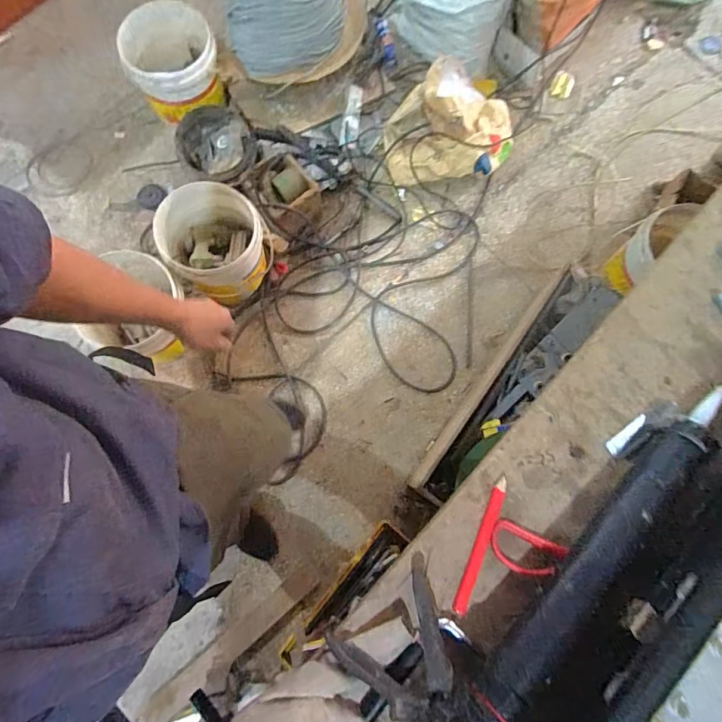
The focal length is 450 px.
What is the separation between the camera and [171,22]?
1466 millimetres

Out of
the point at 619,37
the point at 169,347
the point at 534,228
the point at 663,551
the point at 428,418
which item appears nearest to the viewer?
the point at 663,551

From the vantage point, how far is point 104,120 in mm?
1671

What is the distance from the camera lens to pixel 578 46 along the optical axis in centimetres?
172.9

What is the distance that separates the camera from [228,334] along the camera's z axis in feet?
2.18

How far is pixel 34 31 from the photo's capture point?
1709 millimetres

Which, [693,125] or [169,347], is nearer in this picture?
[169,347]

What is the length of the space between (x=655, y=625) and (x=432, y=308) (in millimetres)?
1167

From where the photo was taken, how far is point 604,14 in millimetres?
1757

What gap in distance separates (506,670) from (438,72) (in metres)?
1.51

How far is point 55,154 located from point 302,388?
125.0cm

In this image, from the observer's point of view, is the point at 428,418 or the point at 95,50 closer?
the point at 428,418

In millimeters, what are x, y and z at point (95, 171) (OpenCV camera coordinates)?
(-954, -682, 1605)

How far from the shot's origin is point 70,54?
1693 mm

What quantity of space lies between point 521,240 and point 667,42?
107.9 centimetres

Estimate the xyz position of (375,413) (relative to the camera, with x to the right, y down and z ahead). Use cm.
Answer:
(4.7, 16.8, 142.1)

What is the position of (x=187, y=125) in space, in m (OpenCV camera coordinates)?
(-0.565, -0.764, 1.449)

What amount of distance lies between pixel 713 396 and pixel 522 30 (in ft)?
5.03

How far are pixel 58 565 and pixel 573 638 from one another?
455 mm

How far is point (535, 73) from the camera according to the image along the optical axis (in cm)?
165.9

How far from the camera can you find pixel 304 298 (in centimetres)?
149.9

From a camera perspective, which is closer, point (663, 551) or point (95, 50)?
point (663, 551)

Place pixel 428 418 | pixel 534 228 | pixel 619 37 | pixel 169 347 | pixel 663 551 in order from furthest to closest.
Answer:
1. pixel 619 37
2. pixel 534 228
3. pixel 428 418
4. pixel 169 347
5. pixel 663 551
